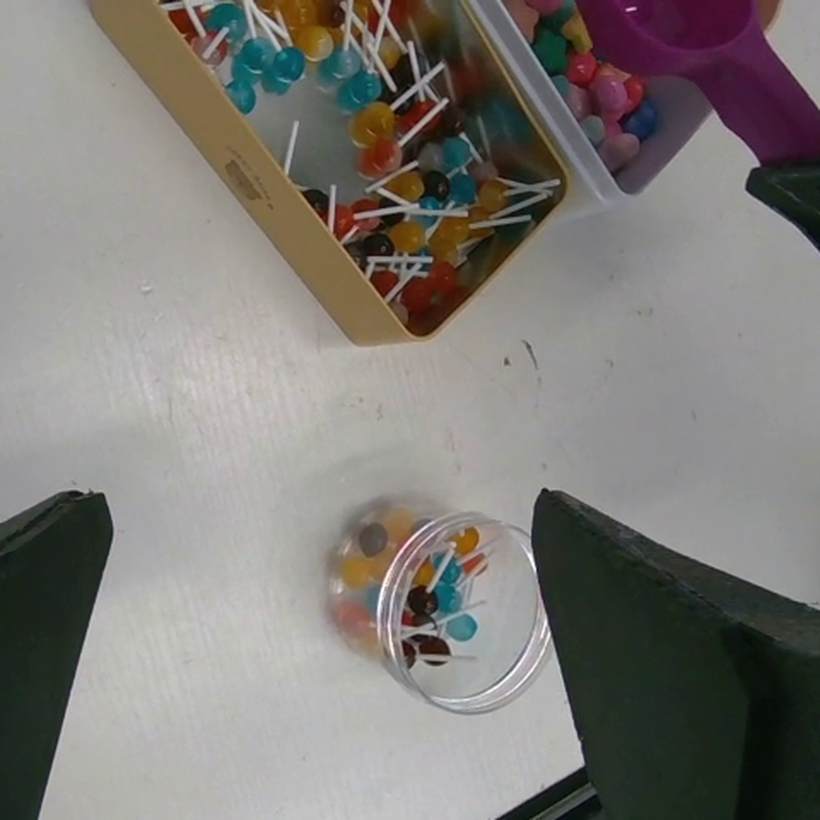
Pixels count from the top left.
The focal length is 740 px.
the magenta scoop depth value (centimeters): 29.6
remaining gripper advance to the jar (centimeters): 8.0
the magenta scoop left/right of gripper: right
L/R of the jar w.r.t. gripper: right
